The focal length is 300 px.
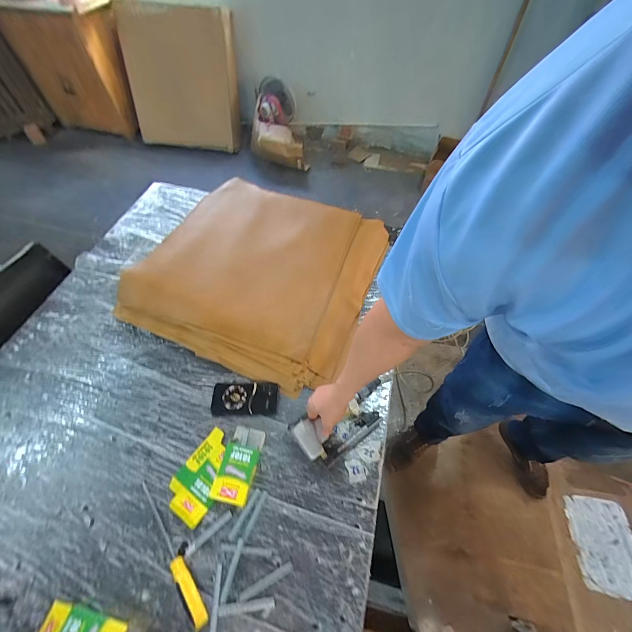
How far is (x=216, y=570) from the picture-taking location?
1.917ft

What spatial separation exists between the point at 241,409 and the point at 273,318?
0.819ft

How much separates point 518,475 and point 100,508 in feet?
4.258

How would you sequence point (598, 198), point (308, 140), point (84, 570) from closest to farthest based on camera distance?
point (598, 198) → point (84, 570) → point (308, 140)

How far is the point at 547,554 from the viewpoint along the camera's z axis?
1.005m

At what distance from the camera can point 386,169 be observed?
8.307 feet

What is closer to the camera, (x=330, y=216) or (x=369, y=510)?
(x=369, y=510)

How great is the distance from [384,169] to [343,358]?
2.216 meters

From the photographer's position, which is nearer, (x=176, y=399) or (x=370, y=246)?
(x=176, y=399)

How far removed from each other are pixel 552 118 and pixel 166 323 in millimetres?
852

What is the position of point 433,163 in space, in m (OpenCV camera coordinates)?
(0.856, -1.109, 2.195)

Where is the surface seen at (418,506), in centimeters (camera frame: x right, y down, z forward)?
(36.3, 67.1, 106.2)

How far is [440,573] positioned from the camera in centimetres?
95.7

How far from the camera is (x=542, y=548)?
1010 millimetres

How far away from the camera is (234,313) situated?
82.4 cm

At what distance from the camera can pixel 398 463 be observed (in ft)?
3.644

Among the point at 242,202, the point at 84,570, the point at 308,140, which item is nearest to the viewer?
the point at 84,570

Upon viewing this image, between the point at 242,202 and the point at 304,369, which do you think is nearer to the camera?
the point at 304,369

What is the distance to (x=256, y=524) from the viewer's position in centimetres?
62.5

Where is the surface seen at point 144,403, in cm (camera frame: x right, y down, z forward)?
(-43.1, 22.1, 75.7)

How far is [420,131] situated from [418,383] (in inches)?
83.01

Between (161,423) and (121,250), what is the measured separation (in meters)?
0.641

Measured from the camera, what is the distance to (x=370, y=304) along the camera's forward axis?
3.062 ft
